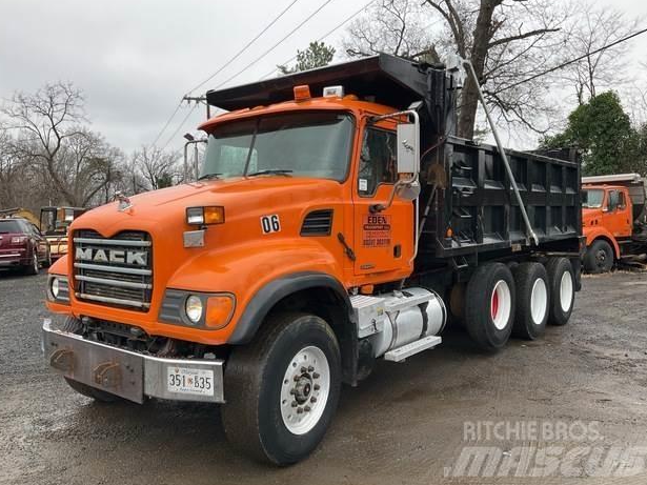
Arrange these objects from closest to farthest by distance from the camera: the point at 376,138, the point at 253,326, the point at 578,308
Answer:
the point at 253,326
the point at 376,138
the point at 578,308

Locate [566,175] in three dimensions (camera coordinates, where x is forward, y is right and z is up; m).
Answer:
(8.45, 3.74, 1.04)

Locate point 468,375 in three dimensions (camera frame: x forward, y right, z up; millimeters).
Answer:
(5871, 1550, -1415)

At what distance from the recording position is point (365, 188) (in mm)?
4742

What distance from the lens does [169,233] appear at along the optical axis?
143 inches

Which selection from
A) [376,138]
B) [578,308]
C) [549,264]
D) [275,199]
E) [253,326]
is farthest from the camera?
[578,308]

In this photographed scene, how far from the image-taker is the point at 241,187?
14.0ft

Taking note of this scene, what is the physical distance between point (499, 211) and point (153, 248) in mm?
4590

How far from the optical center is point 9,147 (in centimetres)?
4587

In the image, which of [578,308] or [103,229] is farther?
[578,308]

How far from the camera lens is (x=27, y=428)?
14.9 ft

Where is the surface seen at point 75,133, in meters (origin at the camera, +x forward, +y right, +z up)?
(45.46, -20.50, 9.03)

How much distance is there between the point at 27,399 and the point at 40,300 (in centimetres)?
661

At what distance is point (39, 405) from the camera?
200 inches

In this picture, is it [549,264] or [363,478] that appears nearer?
[363,478]

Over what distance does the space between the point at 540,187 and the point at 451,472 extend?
5.06 meters

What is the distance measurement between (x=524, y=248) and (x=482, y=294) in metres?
1.98

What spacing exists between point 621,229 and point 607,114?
42.1ft

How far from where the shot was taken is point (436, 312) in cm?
573

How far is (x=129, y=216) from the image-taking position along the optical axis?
12.5 ft

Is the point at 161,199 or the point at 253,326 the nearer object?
the point at 253,326

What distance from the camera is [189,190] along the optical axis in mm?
4402

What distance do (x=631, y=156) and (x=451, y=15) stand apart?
1116cm
